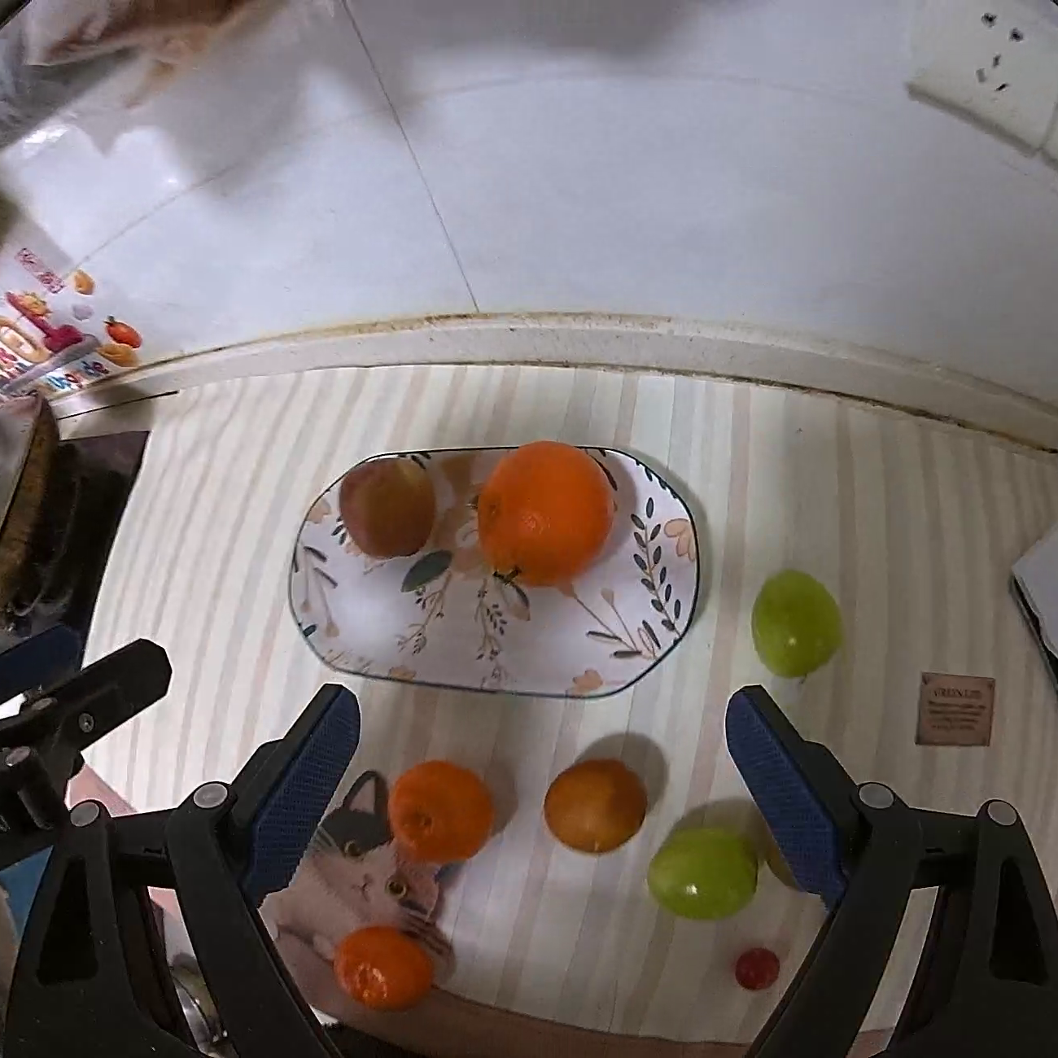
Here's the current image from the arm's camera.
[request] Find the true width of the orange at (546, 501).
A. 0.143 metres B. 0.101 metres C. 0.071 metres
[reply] C.
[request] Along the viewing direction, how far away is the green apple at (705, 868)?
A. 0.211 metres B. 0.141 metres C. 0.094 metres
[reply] A.
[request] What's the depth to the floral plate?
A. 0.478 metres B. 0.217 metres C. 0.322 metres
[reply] C.
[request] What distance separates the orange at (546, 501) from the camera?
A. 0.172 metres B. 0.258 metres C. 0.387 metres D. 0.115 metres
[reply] B.
